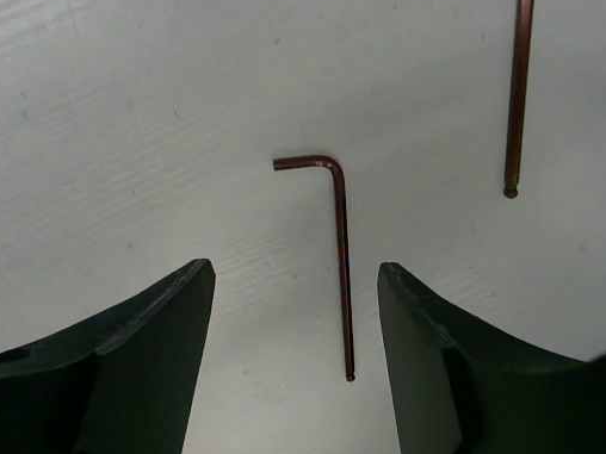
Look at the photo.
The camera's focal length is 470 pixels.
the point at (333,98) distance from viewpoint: 20 cm.
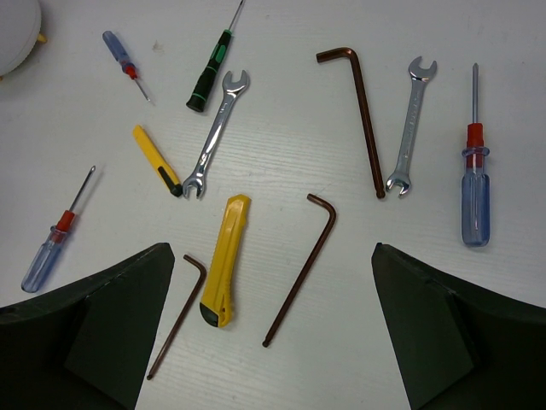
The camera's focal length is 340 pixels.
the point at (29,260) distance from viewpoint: 40 cm.
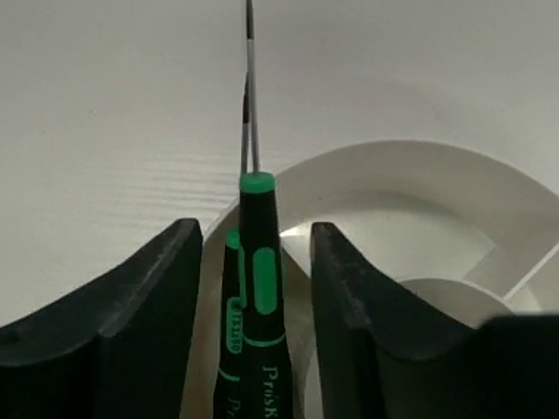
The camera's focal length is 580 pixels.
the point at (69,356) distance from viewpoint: 6 cm.
